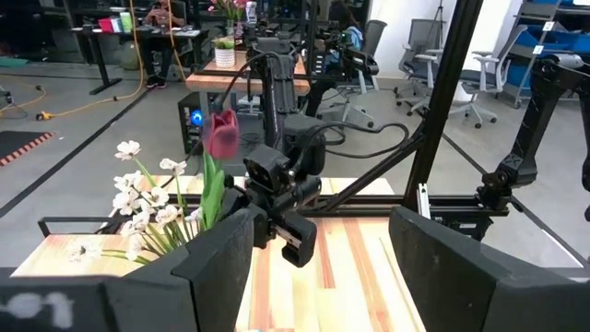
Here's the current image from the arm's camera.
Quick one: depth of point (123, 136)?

Its depth is about 2902 millimetres.

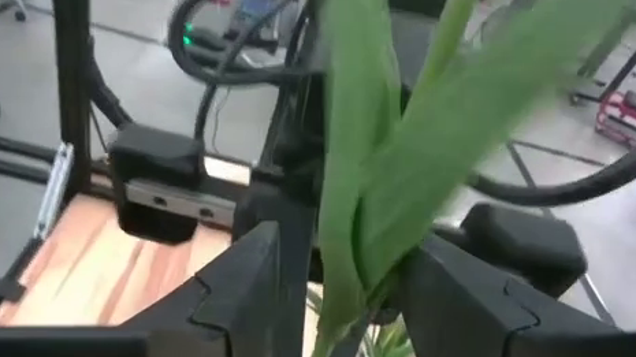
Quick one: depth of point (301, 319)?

Its depth is about 144 millimetres.

